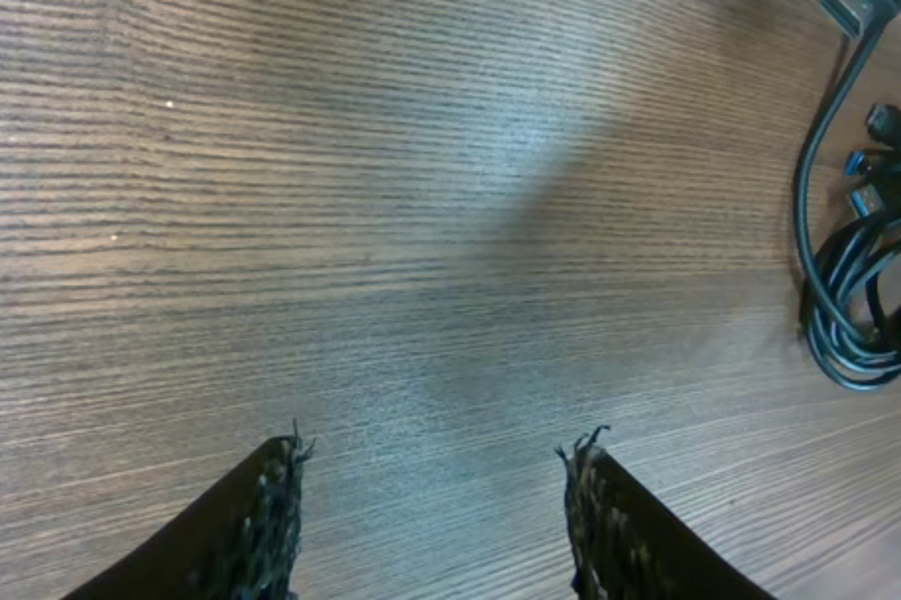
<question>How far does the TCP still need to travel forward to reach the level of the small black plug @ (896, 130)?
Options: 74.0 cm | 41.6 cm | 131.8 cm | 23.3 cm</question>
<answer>23.3 cm</answer>
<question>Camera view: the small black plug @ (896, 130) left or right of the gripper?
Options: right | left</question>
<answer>right</answer>
